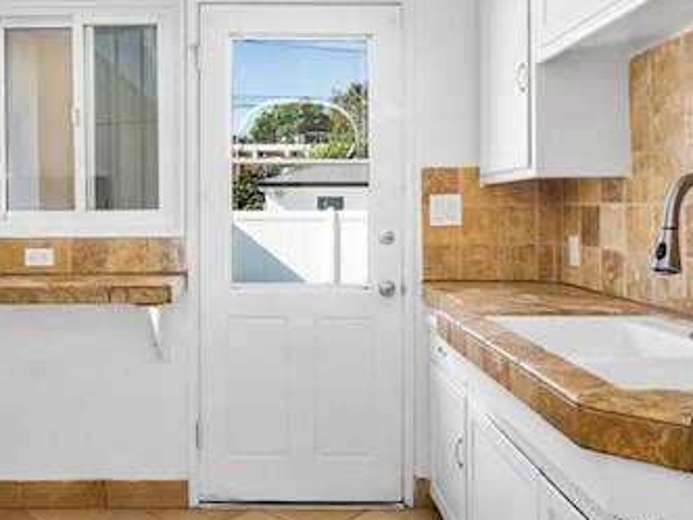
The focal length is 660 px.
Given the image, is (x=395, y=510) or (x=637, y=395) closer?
(x=637, y=395)

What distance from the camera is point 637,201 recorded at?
2.21 metres

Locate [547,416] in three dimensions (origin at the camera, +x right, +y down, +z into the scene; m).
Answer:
(0.34, 0.27, 1.22)

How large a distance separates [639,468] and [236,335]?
6.01 feet

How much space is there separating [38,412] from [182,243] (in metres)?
0.91

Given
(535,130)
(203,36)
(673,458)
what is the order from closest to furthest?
(673,458)
(535,130)
(203,36)

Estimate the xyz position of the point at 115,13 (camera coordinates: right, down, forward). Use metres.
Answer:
(-0.94, -1.01, 2.55)

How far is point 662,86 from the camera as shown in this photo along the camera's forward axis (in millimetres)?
2055

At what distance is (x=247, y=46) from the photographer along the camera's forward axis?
2602 millimetres

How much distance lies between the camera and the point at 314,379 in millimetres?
2701

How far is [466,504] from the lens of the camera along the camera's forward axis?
7.10 feet

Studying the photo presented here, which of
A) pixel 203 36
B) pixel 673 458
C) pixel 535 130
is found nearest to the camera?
pixel 673 458

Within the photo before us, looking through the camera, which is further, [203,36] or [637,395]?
[203,36]

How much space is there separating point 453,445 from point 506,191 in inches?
40.4

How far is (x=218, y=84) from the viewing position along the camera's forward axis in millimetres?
2575

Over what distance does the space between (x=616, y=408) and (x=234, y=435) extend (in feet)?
6.22

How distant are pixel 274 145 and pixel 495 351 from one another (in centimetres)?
144

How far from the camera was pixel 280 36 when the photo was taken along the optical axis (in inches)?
102

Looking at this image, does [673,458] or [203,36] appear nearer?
[673,458]

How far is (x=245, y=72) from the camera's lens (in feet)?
8.57

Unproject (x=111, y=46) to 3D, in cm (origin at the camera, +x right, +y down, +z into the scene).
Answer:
(-97, -88, 258)

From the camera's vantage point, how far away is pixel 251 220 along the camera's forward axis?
2.66 metres

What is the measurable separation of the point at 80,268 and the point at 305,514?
1.32 meters
